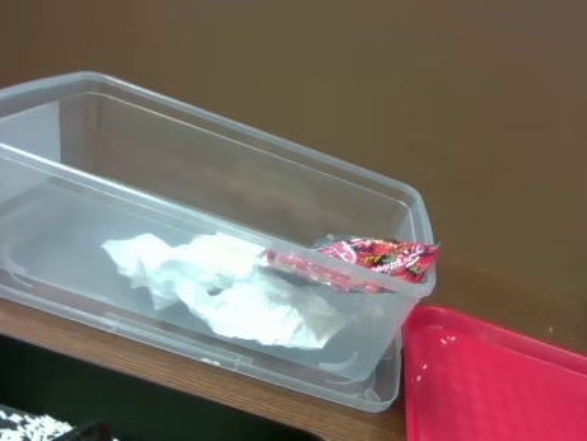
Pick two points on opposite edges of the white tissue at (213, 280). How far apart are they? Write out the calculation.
Physical span: about 16.0 cm
Endpoints: (106, 242), (340, 327)
Span in pixels = sqrt((340 - 106)^2 + (327 - 242)^2) = 249 px
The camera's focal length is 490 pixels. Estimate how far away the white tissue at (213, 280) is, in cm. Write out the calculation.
Depth = focal length * physical span / span in pixels = 490 * 16.0 / 249 = 31.5 cm
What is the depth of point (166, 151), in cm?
45.0
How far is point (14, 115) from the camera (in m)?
0.339
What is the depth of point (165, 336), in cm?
33.2
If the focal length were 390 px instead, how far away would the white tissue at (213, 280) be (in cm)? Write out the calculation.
Depth = focal length * physical span / span in pixels = 390 * 16.0 / 249 = 25.1 cm
